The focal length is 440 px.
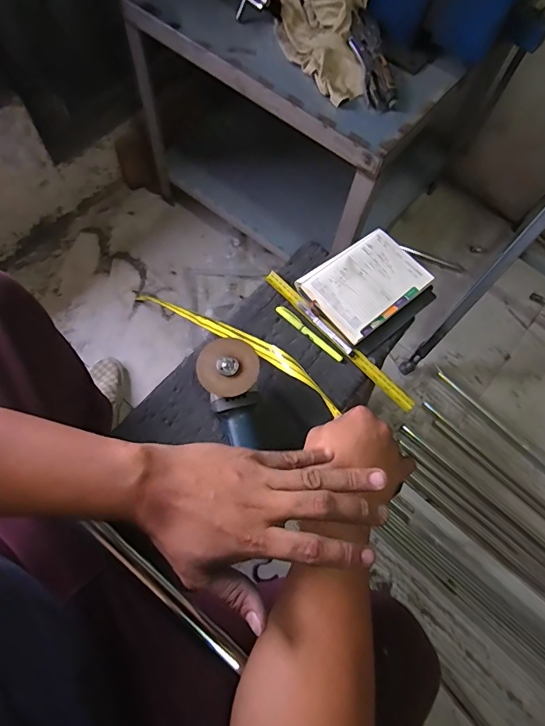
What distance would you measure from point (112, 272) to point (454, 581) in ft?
3.827

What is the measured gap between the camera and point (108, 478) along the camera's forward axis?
0.333 m

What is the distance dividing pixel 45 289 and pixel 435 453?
111.4 centimetres

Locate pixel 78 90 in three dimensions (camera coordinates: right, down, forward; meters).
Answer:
(-0.507, -0.713, 1.149)

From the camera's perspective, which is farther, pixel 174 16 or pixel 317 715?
pixel 174 16

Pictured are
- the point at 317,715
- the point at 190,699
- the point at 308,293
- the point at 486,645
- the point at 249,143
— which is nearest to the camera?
the point at 317,715

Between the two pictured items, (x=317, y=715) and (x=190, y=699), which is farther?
(x=190, y=699)

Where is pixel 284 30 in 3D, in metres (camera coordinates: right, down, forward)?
(0.022, -0.605, 0.799)

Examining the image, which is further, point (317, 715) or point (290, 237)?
point (290, 237)

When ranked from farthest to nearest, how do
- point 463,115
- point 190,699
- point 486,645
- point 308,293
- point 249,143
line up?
point 249,143 → point 463,115 → point 486,645 → point 308,293 → point 190,699

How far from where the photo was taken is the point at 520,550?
1040mm

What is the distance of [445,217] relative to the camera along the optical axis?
1360mm

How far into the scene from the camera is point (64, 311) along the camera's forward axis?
118.4 cm

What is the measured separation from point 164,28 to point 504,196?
99.3 centimetres

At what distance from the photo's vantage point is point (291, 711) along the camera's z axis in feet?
1.040

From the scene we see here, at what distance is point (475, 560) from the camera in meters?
1.036

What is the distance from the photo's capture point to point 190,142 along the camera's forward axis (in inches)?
50.27

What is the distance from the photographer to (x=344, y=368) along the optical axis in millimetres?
740

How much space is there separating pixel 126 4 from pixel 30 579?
93.9 cm

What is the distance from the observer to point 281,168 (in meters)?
1.216

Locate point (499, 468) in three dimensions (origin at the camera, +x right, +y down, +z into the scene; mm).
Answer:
(593, 277, 1150)

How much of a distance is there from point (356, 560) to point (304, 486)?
6.5cm

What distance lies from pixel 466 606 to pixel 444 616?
5.5 centimetres
